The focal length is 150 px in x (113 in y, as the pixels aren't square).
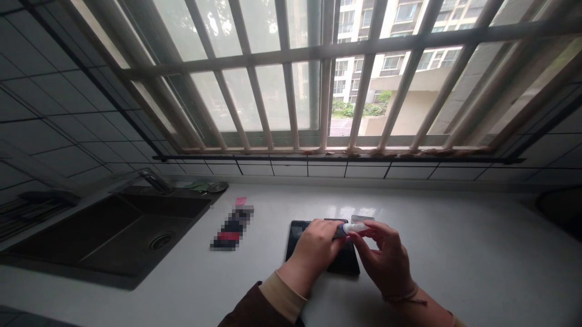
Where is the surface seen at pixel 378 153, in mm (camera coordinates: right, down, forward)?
(293, -49, 512)

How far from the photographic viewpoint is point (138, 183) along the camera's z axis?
0.593m

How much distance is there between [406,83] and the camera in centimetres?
37.0

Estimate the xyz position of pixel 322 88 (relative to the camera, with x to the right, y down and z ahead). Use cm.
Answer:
(7.7, -28.4, 41.0)

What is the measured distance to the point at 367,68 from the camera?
1.206 feet

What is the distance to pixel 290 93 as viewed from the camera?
423mm

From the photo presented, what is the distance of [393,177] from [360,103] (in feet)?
1.316

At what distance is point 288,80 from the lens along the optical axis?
407 millimetres

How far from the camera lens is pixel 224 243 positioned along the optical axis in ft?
1.347

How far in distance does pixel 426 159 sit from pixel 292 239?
56.3 cm

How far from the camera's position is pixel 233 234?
0.421 m

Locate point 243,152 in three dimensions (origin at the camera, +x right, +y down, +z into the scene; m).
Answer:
(-0.212, -0.064, 0.599)

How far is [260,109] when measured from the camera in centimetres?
47.0

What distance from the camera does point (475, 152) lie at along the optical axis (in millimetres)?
469
